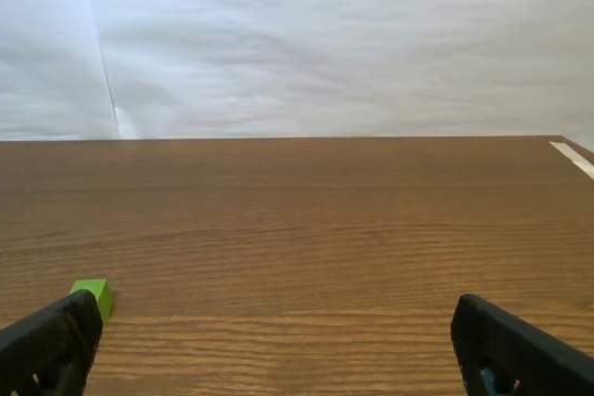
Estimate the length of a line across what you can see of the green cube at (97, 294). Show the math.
Actual size ≈ 3.4 cm
Edges: (81, 280), (111, 307)
Size in the image = √((111 - 81)² + (307 - 280)²) = 40 px
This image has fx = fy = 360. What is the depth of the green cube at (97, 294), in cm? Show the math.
Distance from the camera = focal length × actual size / size in the image = 360 × 3.4 / 40 = 30.6 cm
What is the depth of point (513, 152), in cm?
58.5
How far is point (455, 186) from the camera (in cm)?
49.4
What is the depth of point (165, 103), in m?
0.59
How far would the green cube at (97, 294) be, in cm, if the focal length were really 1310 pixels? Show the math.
Distance from the camera = focal length × actual size / size in the image = 1310 × 3.4 / 40 = 111.3 cm
